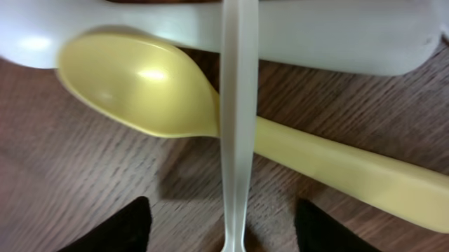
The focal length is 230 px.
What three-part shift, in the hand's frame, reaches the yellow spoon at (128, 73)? 3.2 cm left, 5.5 cm up, 0.6 cm forward
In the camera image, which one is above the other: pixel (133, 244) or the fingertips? the fingertips
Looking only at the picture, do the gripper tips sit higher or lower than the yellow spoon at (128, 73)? lower
